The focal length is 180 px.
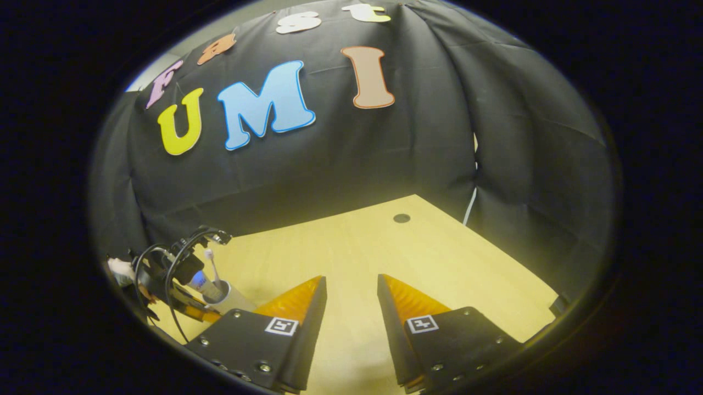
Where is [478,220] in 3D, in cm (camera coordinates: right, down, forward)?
(53.6, 2.3, 60.0)

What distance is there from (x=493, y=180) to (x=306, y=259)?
0.665 m

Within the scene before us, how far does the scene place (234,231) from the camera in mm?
610

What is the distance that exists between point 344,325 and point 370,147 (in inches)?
21.03

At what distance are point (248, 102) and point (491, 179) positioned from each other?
0.860m

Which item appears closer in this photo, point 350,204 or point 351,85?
point 351,85

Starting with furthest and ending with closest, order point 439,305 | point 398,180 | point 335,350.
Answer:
point 398,180 > point 335,350 > point 439,305

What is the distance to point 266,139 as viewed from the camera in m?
0.470

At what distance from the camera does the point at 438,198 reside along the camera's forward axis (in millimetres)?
637

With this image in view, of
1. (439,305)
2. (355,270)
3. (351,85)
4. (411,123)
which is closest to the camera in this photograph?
(439,305)

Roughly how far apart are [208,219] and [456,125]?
3.358 ft

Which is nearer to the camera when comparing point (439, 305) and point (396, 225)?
point (439, 305)

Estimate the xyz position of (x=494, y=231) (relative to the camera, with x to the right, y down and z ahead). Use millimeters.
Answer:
(561, 72, 524)

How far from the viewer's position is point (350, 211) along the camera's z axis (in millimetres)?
626

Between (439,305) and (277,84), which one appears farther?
(277,84)

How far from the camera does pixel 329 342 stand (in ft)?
0.673

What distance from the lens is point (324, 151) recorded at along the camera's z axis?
1.676ft

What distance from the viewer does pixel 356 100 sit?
0.437 meters

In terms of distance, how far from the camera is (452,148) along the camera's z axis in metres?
0.529

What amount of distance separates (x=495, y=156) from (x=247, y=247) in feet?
2.912

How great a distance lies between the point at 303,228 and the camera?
1.890 feet

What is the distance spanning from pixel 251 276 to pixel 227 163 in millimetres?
422

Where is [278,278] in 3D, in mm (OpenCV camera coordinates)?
(-156, 162, 365)
